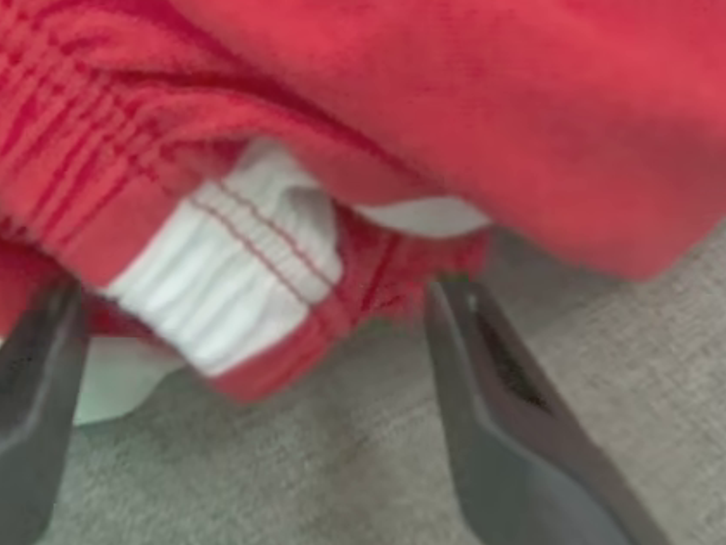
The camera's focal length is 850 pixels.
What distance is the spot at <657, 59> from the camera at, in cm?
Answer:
9.9 cm
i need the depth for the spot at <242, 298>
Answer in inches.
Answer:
3.4 in
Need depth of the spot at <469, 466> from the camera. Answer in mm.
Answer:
86 mm
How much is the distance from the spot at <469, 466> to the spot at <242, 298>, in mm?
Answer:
28 mm
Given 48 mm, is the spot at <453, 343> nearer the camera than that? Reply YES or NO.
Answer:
NO
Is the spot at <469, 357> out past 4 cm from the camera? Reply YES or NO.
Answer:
YES
